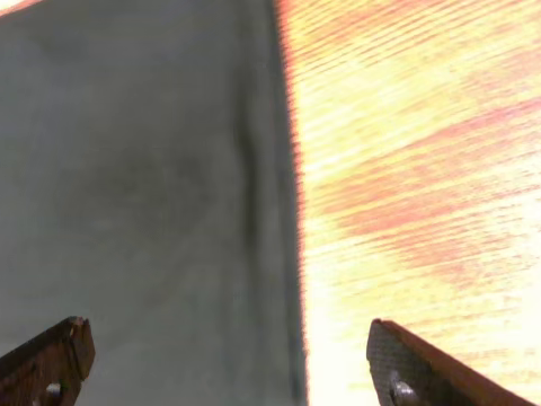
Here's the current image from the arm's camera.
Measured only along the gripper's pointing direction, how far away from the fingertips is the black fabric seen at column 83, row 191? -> About 0.099 meters
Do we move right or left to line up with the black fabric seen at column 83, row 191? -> Left
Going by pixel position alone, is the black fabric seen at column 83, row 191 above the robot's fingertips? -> Yes
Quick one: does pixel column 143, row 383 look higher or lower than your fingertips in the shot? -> Lower
